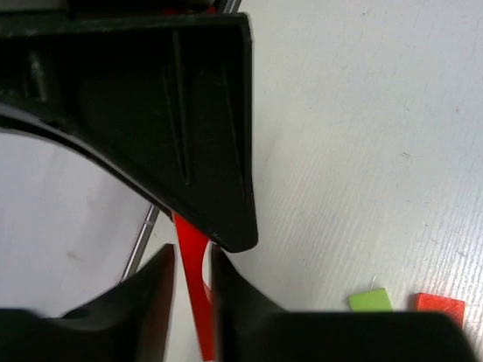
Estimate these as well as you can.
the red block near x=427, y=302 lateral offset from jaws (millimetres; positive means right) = 150
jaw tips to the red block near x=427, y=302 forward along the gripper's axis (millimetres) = 15
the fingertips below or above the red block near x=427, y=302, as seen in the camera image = above
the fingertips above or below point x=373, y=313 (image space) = above
